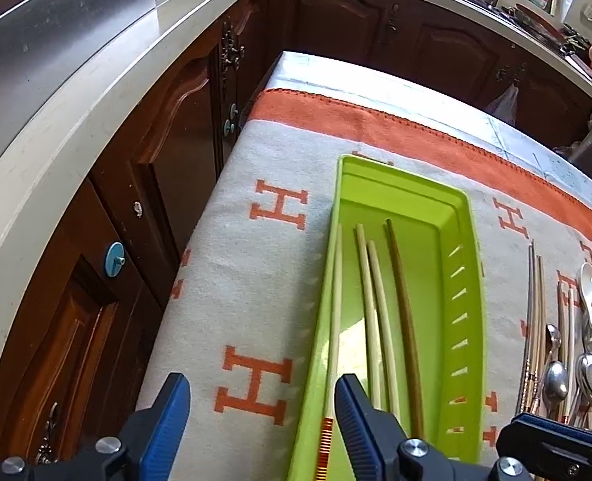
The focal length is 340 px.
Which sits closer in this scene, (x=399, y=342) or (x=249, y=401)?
(x=249, y=401)

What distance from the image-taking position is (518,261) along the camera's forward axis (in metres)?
0.30

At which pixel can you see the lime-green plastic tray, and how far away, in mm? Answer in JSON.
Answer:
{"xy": [463, 310], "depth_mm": 229}

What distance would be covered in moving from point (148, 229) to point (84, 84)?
21.2cm

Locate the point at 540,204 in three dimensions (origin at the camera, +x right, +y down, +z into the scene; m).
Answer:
(0.332, -0.064, 0.370)

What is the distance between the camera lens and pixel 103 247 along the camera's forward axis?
28.6 centimetres

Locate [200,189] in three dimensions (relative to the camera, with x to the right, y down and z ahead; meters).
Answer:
(-0.165, -0.094, 0.575)

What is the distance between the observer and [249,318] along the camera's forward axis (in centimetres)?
22.8

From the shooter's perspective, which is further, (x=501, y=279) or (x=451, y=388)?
(x=501, y=279)

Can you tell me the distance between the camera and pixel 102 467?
0.183 ft

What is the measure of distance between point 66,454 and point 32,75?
1.151 feet

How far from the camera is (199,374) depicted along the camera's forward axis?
201 millimetres

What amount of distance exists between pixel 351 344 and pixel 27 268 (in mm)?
220

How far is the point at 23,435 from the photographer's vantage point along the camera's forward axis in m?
0.17

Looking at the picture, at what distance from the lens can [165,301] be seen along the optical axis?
1.563 ft

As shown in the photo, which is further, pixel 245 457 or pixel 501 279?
pixel 501 279

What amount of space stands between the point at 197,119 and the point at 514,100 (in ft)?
3.12

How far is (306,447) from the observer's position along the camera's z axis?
0.18 meters
